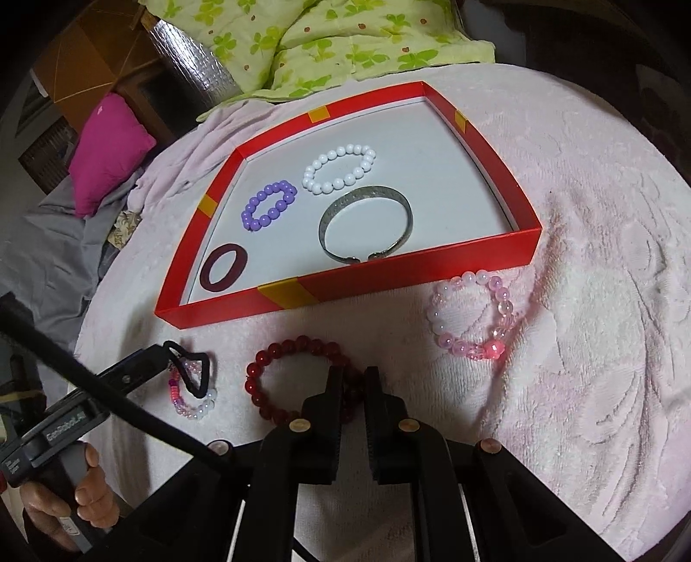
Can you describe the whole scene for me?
A shallow box with a red rim sits on a pale, fuzzy cloth, with several bracelets and a dark ring-shaped band inside it. More beaded bracelets lie on the cloth in front, near the black gripper jaws, and a hand holds another black gripper device at the left. Green leaf-patterned fabric and a pink cushion are in the background.
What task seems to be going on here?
Sorting bracelets, probably into a box
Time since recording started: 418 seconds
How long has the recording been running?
The recording has been running for 418 seconds.
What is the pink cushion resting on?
Grey fabric
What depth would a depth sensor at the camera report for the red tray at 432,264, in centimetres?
about 12.4 centimeters
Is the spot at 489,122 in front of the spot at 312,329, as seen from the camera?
no
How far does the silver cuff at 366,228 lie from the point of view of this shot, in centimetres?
about 16.7 centimeters
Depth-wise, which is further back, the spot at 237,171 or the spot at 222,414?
the spot at 237,171
